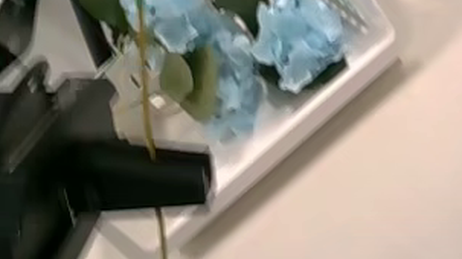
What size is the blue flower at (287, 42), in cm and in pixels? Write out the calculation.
Physical size ≈ 9.9 cm
Edges: (265, 63), (330, 5)
Size in pixels = sqrt((330 - 265)^2 + (63 - 5)^2) = 87 px
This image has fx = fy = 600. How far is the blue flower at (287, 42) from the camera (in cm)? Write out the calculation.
Depth = focal length * physical size / size in pixels = 600 * 9.9 / 87 = 68.3 cm
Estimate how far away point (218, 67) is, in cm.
68.2
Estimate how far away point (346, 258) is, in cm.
48.9
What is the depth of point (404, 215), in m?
0.48
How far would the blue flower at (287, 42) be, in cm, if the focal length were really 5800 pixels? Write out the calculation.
Depth = focal length * physical size / size in pixels = 5800 * 9.9 / 87 = 660.0 cm
